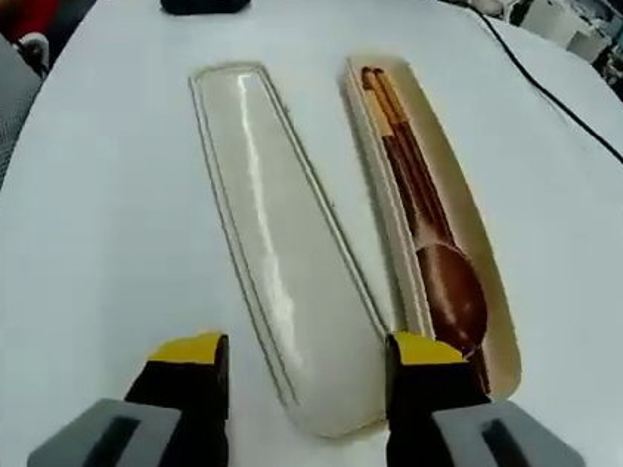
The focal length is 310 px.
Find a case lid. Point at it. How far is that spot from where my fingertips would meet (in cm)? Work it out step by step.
Where the fingertips would meet: pixel (327, 325), depth ≈ 12.8 cm
Case lid: pixel (282, 259), depth ≈ 14.7 cm
Ahead = object depth − fingertip depth = 14.7 − 12.8 = 1.9 cm
Right of the fingertips ≈ -2.0 cm
Down from the fingertips ≈ -2.6 cm
Total distance = √(ahead² + right² + down²) = √(1.9² + (-2.0)² + (-2.6)²) = 3.8 cm
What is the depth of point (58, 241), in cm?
13.0
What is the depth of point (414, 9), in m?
0.36
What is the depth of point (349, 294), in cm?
14.2
